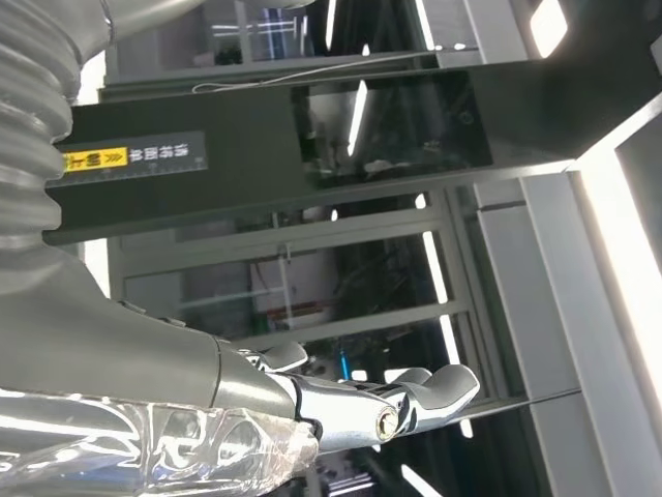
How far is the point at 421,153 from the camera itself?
0.564m

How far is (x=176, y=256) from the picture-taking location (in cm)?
336.6

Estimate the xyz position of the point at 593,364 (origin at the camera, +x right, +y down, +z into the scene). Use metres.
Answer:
(1.560, 0.693, 2.625)

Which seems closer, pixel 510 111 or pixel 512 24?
pixel 510 111

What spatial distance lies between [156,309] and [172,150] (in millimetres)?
3025

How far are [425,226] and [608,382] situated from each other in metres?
1.547

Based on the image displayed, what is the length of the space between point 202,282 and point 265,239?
55.2 cm

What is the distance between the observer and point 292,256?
135.82 inches

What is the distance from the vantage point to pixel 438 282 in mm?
3283

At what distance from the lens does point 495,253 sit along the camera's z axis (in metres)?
3.068

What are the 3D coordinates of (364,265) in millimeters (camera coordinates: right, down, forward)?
(256, 128, 3425)

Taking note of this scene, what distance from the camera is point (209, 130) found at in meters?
0.554

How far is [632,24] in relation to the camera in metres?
0.443

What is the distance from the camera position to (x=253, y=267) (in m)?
3.442

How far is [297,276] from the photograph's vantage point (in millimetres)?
3417

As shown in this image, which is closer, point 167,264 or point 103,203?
point 103,203

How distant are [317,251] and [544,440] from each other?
1.961 m

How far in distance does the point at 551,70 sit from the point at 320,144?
323 millimetres

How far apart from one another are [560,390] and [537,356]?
9.50 inches

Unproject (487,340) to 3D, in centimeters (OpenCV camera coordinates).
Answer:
(107.1, 62.5, 306.6)
